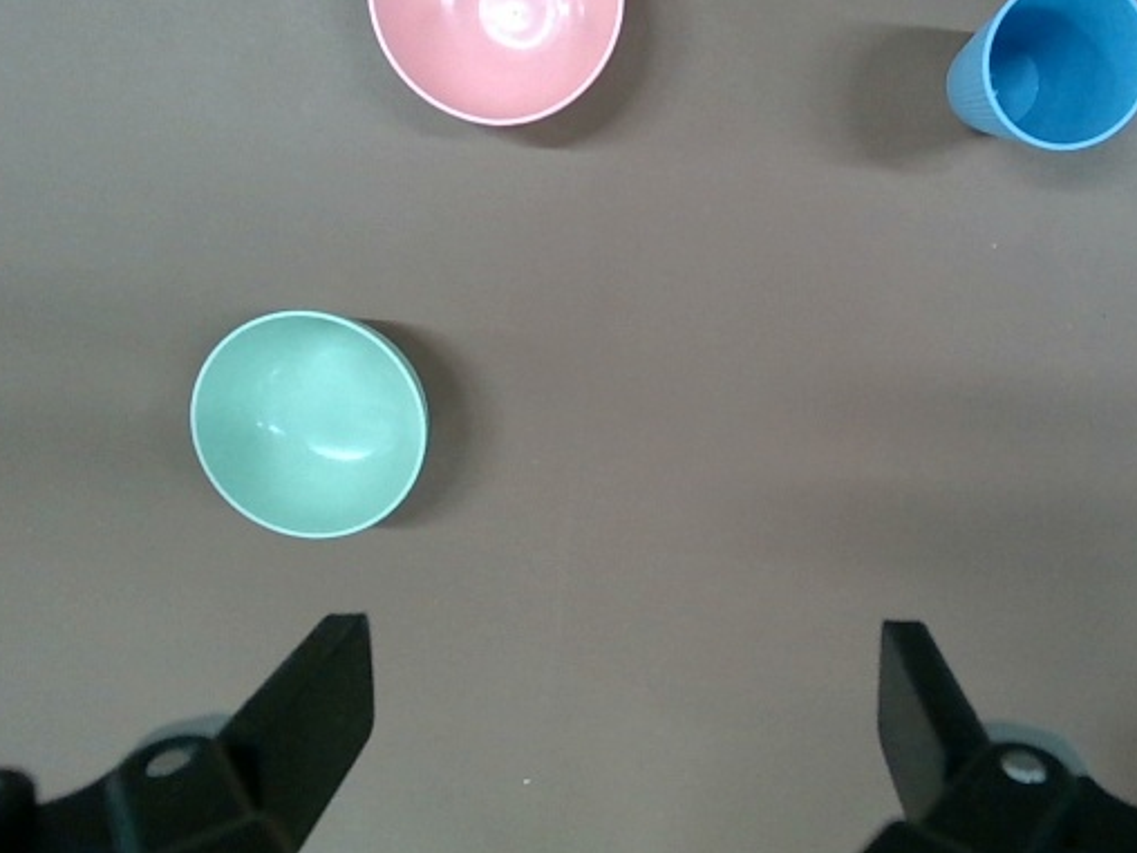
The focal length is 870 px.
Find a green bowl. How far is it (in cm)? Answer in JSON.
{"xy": [309, 408], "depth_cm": 54.1}
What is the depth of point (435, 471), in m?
0.551
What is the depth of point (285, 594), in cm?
56.6
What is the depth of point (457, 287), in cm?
53.2
